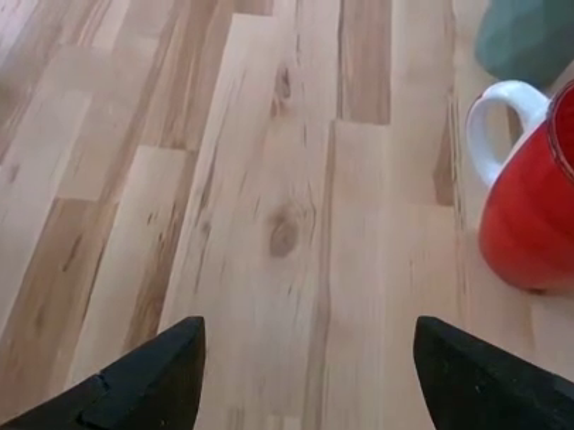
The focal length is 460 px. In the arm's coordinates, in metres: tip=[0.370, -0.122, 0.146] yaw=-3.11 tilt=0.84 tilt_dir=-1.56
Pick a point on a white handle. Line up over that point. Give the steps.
White handle: pixel (515, 94)
Going straight down, the gripper lands at: (286, 428)
Offset right in the picture ≈ 0.115 m
Offset up in the picture ≈ 0.149 m
Picture right, in the arm's axes = (cos(yaw), sin(yaw)) = (cos(-3.11), sin(-3.11)) = (-1.000, -0.032)
Picture up, in the arm's axes = (-sin(yaw), cos(yaw)) = (0.032, -1.000)
Move = offset right * picture right + offset up * picture up = 0.115 * (-1.000, -0.032) + 0.149 * (0.032, -1.000) = (-0.110, -0.153) m
New position = tip + move = (0.370, -0.122) + (-0.110, -0.153) = (0.260, -0.275) m
Length of the move = sqrt((-0.110)^2 + (-0.153)^2) = 0.188 m
Lined up before the move (within 0.02 m)? 0.188 >= 0.02, so no
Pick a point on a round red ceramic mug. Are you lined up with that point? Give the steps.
Round red ceramic mug: pixel (569, 174)
Going straight down, the gripper lands at: (286, 428)
Offset right in the picture ≈ 0.116 m
Offset up in the picture ≈ 0.087 m
Picture right, in the arm's axes = (cos(yaw), sin(yaw)) = (cos(-3.11), sin(-3.11)) = (-1.000, -0.032)
Picture up, in the arm's axes = (-sin(yaw), cos(yaw)) = (0.032, -1.000)
Move = offset right * picture right + offset up * picture up = 0.116 * (-1.000, -0.032) + 0.087 * (0.032, -1.000) = (-0.113, -0.091) m
New position = tip + move = (0.370, -0.122) + (-0.113, -0.091) = (0.257, -0.213) m
Length of the move = sqrt((-0.113)^2 + (-0.091)^2) = 0.145 m
Lined up (within 0.02 m)? 0.145 >= 0.02, so no
